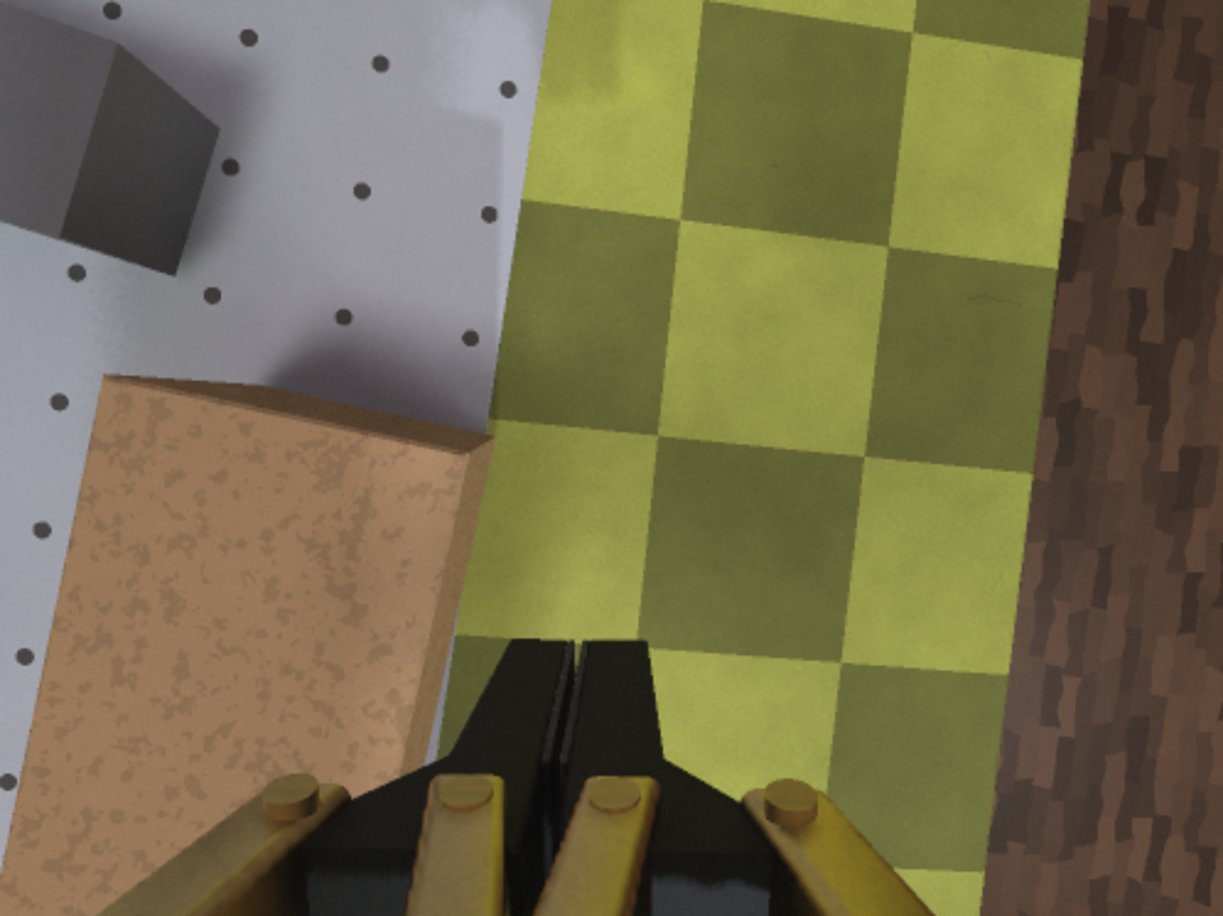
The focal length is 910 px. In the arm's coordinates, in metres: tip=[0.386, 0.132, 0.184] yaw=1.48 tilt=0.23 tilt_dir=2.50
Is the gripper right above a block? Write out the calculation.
Block: at (28, 121)
Going straight down, the gripper lands at: (562, 550)
Gap right in the image ≈ -0.104 m
Gap up in the image ≈ 0.093 m
Image right, in the arm's axes = (cos(yaw), sin(yaw)) = (cos(1.48), sin(1.48)) = (0.091, 0.996)
Image up, in the arm's axes = (-sin(yaw), cos(yaw)) = (-0.996, 0.091)
Move = gap right * image right + gap up * image up = -0.104 * (0.091, 0.996) + 0.093 * (-0.996, 0.091) = (-0.102, -0.095) m
New position = tip + move = (0.386, 0.132) + (-0.102, -0.095) = (0.284, 0.037) m
Length of the move = sqrt((-0.102)^2 + (-0.095)^2) = 0.139 m
Lined up (within 0.02 m)? 0.139 >= 0.02, so no
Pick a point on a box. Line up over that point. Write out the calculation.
Box: at (229, 629)
Going straight down, the gripper lands at: (562, 550)
Gap right in the image ≈ -0.058 m
Gap up in the image ≈ 0.001 m
Image right, in the arm's axes = (cos(yaw), sin(yaw)) = (cos(1.48), sin(1.48)) = (0.091, 0.996)
Image up, in the arm's axes = (-sin(yaw), cos(yaw)) = (-0.996, 0.091)
Move = gap right * image right + gap up * image up = -0.058 * (0.091, 0.996) + 0.001 * (-0.996, 0.091) = (-0.006, -0.058) m
New position = tip + move = (0.386, 0.132) + (-0.006, -0.058) = (0.380, 0.074) m
Length of the move = sqrt((-0.006)^2 + (-0.058)^2) = 0.058 m
Lined up already (within 0.02 m)? 0.058 >= 0.02, so no
